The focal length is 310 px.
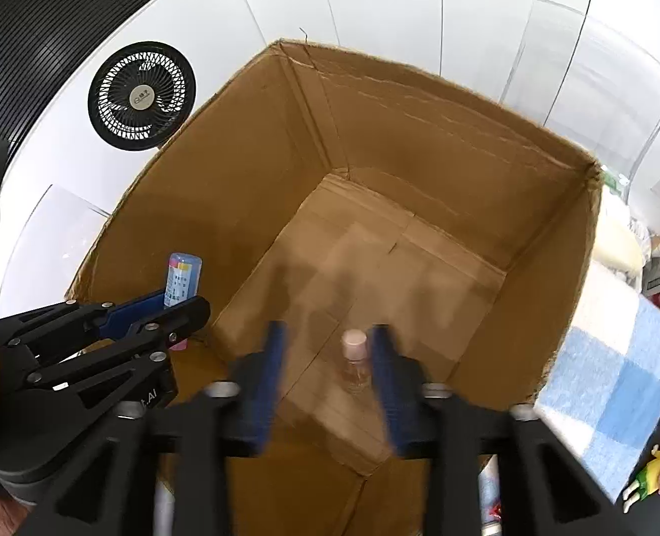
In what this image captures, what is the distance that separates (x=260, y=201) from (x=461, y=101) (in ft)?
0.746

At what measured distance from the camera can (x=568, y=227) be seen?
150mm

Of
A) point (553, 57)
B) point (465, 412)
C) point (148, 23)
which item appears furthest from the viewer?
point (148, 23)

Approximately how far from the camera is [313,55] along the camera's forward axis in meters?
0.214

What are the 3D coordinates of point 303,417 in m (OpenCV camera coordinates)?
(-0.029, 0.166, 0.312)

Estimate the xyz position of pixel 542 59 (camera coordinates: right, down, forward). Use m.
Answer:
(0.644, -0.610, 0.597)

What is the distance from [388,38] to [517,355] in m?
1.140

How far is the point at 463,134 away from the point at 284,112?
17.1cm

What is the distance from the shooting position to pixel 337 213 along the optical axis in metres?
0.380

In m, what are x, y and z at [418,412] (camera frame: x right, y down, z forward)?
(0.025, 0.041, 0.077)

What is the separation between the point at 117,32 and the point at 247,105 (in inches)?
39.08

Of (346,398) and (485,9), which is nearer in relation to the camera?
(346,398)

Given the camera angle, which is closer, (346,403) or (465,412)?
(465,412)

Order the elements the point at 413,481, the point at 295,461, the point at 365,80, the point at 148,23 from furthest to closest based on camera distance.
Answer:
1. the point at 148,23
2. the point at 295,461
3. the point at 365,80
4. the point at 413,481

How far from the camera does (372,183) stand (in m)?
0.367

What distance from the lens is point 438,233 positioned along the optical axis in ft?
1.125

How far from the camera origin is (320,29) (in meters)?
0.972

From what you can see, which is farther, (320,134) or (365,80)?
(320,134)

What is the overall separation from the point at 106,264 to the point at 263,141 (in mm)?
183

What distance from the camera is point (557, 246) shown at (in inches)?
6.35

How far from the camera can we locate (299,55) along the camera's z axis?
22.1cm

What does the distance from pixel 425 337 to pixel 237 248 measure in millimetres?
226

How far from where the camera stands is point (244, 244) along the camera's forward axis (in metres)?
0.341
